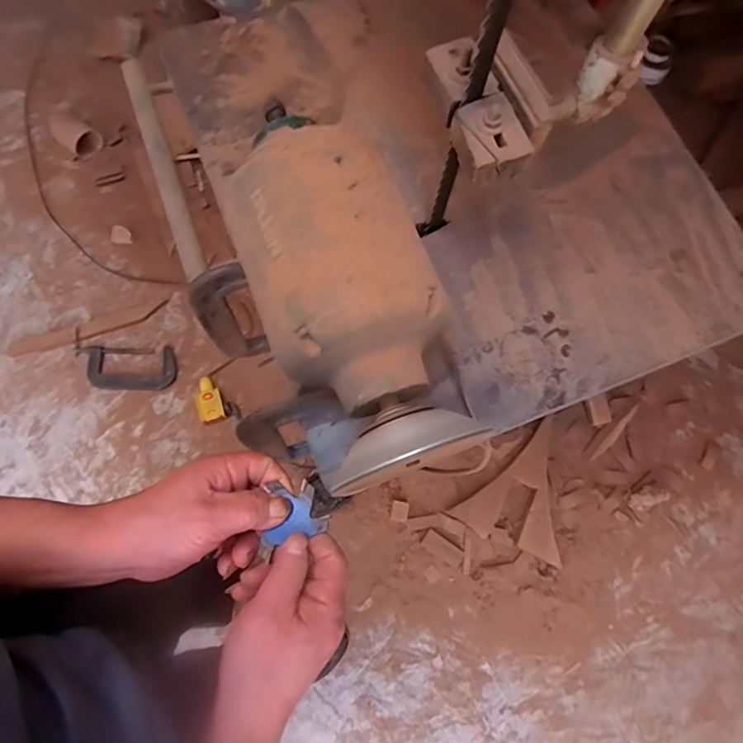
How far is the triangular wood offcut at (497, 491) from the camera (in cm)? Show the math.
Opposite edges: (549, 417), (549, 564)
Actual size ~ 38.3 cm
Apparent size = 564 - 417 = 147 px
Focal length ~ 510 px
Distance from the camera = focal length * actual size / apparent size = 510 * 38.3 / 147 = 132.9 cm
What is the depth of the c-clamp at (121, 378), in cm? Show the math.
Opposite edges: (86, 368), (177, 368)
Actual size ~ 25.0 cm
Apparent size = 177 - 86 = 91 px
Distance from the camera = focal length * actual size / apparent size = 510 * 25.0 / 91 = 140.1 cm
